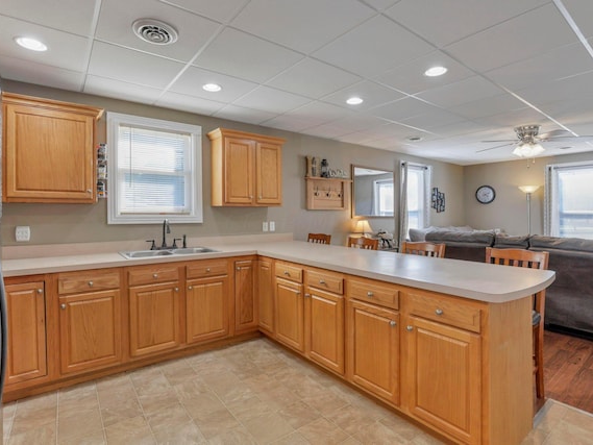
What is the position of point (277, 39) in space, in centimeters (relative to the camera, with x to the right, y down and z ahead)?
(-12, -120, 225)

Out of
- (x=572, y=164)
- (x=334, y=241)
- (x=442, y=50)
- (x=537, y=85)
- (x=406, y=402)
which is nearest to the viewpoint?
(x=406, y=402)

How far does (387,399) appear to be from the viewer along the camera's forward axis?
84.4 inches

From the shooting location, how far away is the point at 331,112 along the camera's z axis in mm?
3829

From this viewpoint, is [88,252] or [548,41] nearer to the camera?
[548,41]

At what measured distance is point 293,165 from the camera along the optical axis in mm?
4746

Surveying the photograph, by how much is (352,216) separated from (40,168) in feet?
13.4

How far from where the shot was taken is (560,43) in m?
2.30

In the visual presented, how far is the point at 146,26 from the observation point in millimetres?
2064

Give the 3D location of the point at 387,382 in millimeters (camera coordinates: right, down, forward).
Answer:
(562, 995, 2139)

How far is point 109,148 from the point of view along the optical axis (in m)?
3.29

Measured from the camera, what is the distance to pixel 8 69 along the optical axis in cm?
261

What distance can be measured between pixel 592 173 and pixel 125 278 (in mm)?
7864

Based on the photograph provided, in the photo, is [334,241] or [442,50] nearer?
[442,50]

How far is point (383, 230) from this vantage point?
5950 mm

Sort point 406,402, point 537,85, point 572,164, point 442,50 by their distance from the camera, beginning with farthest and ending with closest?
point 572,164 → point 537,85 → point 442,50 → point 406,402

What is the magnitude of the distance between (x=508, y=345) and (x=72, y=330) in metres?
2.85

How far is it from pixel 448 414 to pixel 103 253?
120 inches

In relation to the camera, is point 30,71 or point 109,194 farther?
point 109,194

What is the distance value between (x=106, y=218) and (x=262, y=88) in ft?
6.33

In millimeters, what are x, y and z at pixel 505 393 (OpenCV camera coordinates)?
(1059, 864, 1751)

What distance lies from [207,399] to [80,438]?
29.8 inches

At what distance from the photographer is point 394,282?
2.06m
